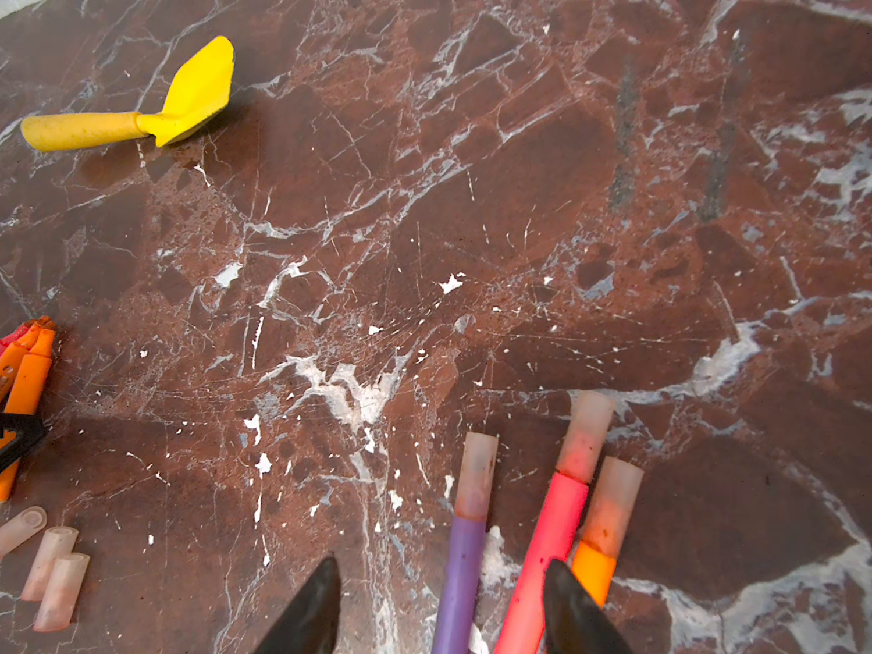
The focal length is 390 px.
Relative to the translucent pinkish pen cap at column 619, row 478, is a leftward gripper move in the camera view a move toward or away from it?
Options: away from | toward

away from

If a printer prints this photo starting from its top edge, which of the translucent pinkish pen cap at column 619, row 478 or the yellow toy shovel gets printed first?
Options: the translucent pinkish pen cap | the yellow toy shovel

the yellow toy shovel

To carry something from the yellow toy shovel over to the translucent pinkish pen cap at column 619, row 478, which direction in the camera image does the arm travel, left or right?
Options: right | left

right

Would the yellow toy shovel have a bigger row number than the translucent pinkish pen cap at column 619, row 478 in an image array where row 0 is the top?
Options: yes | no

no

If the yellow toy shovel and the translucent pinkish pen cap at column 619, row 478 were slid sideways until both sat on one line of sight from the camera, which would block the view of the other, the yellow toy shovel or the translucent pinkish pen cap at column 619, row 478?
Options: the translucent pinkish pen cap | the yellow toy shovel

the translucent pinkish pen cap

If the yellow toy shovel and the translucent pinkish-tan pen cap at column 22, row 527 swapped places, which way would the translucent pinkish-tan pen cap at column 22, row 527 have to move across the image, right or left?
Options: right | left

right

